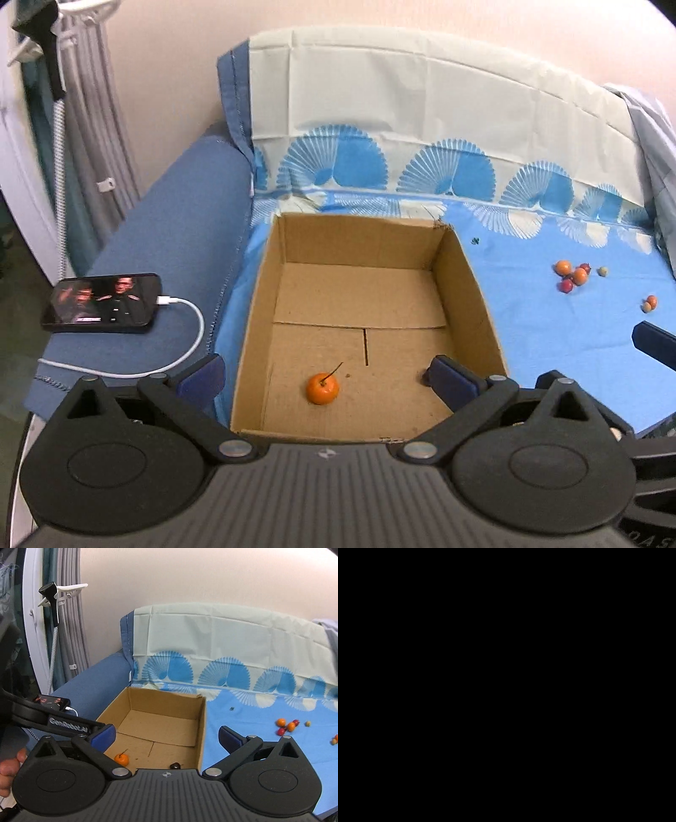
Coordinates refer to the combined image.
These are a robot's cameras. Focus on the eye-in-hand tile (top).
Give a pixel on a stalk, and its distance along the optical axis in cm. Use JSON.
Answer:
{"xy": [332, 372], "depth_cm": 37.9}

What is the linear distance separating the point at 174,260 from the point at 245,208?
273mm

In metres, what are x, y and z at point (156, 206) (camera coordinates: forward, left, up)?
(0.457, 0.290, 0.126)

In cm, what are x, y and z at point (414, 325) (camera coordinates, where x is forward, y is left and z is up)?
(46.7, -12.9, -6.9)

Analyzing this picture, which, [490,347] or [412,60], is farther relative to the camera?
[412,60]

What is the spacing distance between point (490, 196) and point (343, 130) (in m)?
0.43

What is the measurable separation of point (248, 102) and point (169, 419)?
2.404 ft

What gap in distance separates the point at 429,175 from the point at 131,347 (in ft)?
2.37

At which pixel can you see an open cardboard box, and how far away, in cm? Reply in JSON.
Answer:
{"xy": [262, 320], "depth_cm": 39.5}

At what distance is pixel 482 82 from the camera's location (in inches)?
23.03

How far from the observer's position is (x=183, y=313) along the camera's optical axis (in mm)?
334

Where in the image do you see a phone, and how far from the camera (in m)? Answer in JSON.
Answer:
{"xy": [101, 304], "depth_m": 0.287}

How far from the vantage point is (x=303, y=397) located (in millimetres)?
380

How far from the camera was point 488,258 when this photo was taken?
2.021 feet

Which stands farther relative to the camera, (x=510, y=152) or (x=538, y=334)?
(x=510, y=152)

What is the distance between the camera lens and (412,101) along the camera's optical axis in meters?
0.62

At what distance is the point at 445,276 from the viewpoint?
19.42 inches

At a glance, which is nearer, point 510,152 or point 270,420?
point 270,420

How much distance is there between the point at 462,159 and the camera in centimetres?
70.0

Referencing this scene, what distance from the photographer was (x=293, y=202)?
0.73 m
